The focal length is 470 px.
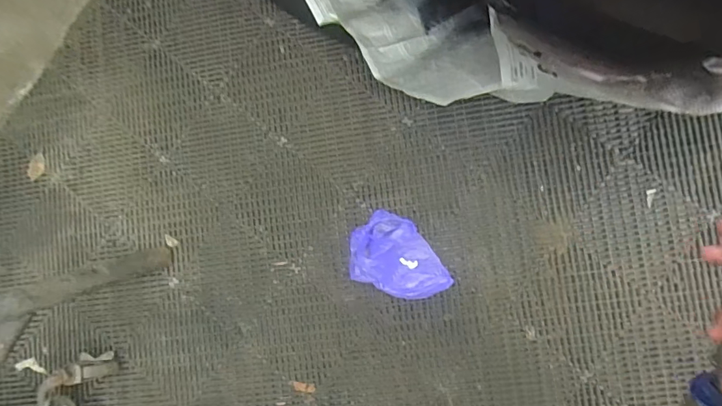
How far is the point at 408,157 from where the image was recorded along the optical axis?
3.291 feet

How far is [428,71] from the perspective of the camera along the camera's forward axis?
0.811 m

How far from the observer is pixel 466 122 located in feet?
3.230

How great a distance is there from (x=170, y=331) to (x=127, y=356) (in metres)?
0.107

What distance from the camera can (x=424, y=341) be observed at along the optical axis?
957mm

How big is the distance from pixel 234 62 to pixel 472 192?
611 mm

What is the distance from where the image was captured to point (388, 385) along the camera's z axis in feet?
3.159

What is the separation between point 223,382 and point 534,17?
91.8cm

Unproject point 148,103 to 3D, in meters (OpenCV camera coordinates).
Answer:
(-0.488, -0.229, 1.111)

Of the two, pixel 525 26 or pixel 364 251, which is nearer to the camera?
pixel 525 26

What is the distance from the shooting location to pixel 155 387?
103.5 cm

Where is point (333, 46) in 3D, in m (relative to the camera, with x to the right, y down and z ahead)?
(-0.059, -0.346, 1.056)

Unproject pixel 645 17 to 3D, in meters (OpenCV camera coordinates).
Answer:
(0.286, -0.186, 0.467)

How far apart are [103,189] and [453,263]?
814 millimetres

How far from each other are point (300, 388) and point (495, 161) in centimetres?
63.7

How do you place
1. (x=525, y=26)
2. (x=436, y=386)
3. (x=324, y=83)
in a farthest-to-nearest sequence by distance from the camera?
(x=324, y=83), (x=436, y=386), (x=525, y=26)

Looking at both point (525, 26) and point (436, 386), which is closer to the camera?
point (525, 26)

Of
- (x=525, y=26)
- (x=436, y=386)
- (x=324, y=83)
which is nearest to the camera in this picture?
(x=525, y=26)

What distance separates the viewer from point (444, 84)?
89.6cm

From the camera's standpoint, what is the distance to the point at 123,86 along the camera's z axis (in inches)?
44.42

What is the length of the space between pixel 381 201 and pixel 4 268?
0.896m

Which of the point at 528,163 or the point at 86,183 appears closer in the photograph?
the point at 528,163

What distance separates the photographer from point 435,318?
3.142ft
